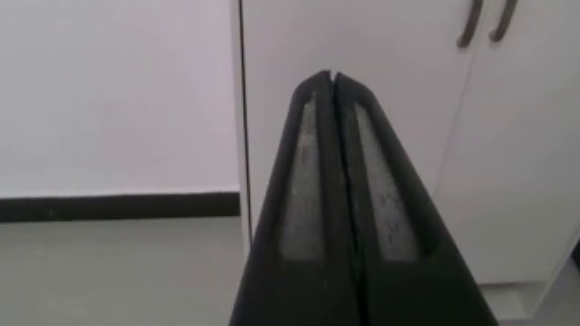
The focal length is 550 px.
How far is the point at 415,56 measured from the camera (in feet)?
1.810

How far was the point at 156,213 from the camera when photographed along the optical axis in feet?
3.616

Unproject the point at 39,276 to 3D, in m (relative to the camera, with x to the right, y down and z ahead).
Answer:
(-0.456, 0.205, 1.029)

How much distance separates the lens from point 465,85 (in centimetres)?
59.1

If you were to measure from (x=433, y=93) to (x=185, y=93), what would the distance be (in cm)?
45.4

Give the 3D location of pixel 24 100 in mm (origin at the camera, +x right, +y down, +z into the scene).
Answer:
(-431, -103, 894)

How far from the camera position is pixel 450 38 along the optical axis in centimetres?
54.0

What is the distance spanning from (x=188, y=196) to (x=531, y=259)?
610 mm

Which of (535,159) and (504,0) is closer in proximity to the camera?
(504,0)

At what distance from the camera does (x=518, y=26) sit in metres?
0.544

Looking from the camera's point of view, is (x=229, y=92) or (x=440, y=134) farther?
(x=229, y=92)

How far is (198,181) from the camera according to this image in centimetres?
106.0

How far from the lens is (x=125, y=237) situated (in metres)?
1.087

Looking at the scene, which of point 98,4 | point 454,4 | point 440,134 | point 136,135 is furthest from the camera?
point 136,135

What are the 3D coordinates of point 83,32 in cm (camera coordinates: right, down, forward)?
(-30.7, -19.4, 81.1)

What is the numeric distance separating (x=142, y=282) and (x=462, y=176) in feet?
2.022

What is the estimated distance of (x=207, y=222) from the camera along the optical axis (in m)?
1.113

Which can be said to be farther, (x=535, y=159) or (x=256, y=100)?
(x=535, y=159)

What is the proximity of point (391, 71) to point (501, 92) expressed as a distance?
0.135m

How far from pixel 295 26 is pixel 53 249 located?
76.9 cm

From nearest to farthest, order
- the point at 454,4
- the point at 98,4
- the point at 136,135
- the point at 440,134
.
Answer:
the point at 454,4 → the point at 440,134 → the point at 98,4 → the point at 136,135

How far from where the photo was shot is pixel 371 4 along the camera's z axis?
504 millimetres

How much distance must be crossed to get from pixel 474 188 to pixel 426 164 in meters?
0.096
